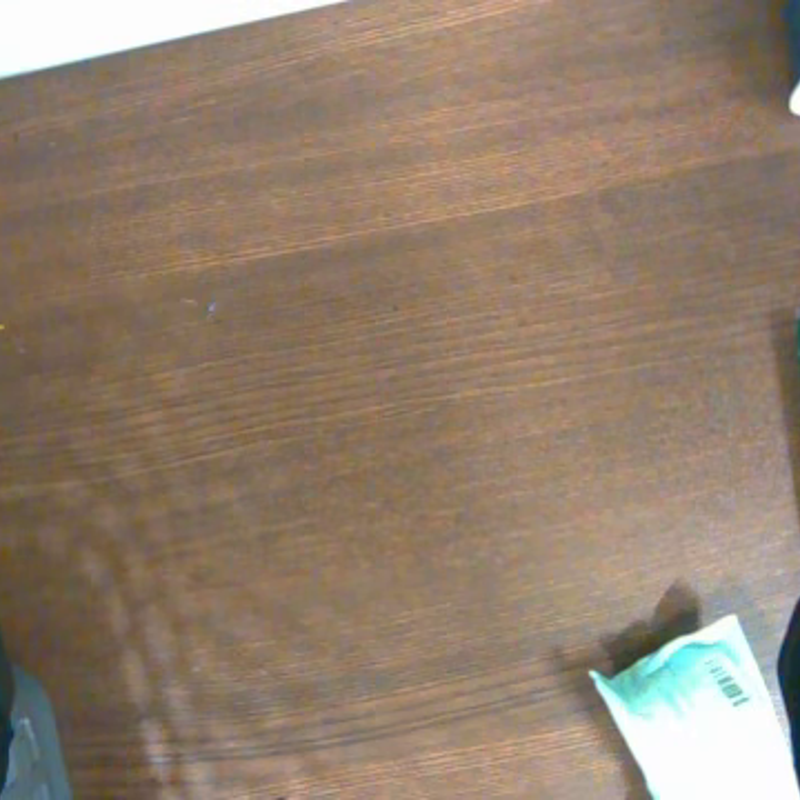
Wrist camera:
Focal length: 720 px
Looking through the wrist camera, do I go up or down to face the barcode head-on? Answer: Move the hand down.
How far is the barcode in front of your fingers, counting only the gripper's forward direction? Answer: 7.1 inches ahead.
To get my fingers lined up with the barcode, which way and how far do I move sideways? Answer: 6.6 inches right or so.
